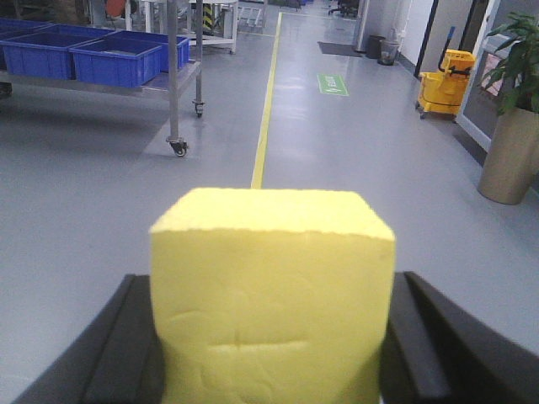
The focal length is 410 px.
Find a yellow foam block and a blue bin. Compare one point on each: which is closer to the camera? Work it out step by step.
Yellow foam block: pixel (272, 281), depth ~ 8.6 cm
Blue bin: pixel (109, 61), depth ~ 208.7 cm
Compare the depths: 8.6 < 208.7
Closer to the camera: yellow foam block
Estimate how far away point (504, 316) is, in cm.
151.3
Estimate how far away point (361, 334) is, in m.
0.089
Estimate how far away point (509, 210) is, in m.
2.192
